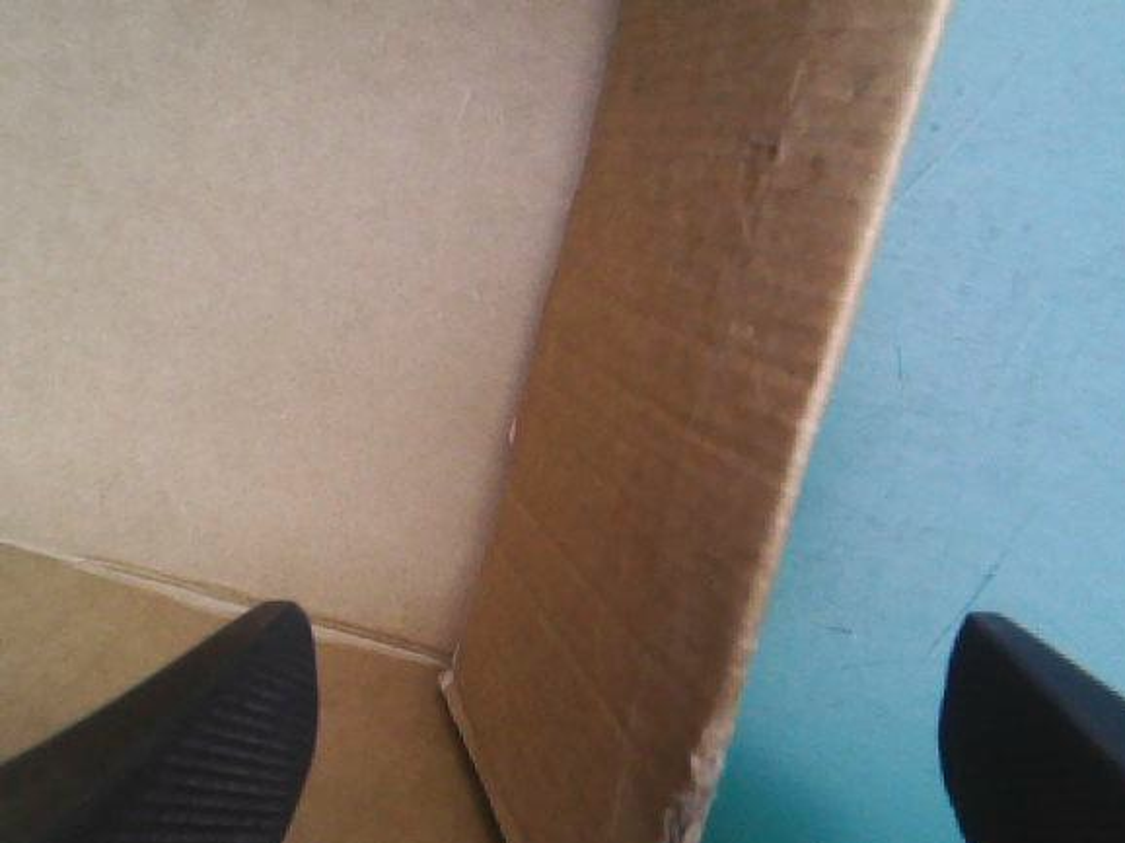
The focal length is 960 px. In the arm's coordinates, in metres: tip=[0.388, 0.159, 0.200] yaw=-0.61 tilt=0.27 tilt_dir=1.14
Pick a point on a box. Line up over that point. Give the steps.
Box: at (283, 232)
Spot straight below the gripper: (648, 510)
Offset right in the image ≈ -0.087 m
Offset up in the image ≈ 0.066 m
Image right, in the arm's axes = (cos(yaw), sin(yaw)) = (cos(-0.61), sin(-0.61)) = (0.820, -0.573)
Image up, in the arm's axes = (-sin(yaw), cos(yaw)) = (0.573, 0.820)
Move = offset right × image right + offset up × image up = -0.087 × (0.820, -0.573) + 0.066 × (0.573, 0.820) = (-0.034, 0.104) m
New position = tip + move = (0.388, 0.159) + (-0.034, 0.104) = (0.354, 0.263) m
Distance to move = √((-0.034)² + 0.104²) = 0.109 m
Lined up before moving (within 0.02 m)? 0.109 ≥ 0.02, so no
